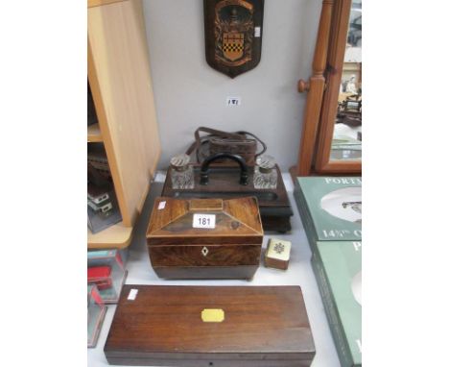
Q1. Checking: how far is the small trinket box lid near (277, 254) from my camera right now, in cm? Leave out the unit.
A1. 98.4

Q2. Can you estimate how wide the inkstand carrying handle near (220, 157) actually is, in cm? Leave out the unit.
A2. 10.8

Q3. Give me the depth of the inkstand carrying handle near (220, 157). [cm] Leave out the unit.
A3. 101.8

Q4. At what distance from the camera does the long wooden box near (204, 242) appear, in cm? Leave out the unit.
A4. 89.5

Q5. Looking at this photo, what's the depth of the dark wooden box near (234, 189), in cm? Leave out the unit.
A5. 104.7

